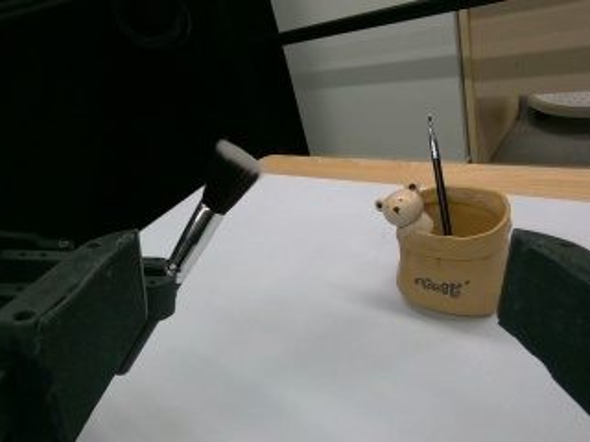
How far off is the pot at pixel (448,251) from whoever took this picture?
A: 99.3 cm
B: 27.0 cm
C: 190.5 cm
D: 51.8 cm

B

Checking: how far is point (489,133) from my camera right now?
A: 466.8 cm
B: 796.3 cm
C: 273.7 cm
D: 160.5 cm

D

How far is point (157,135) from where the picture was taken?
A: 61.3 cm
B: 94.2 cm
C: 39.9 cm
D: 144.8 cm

D

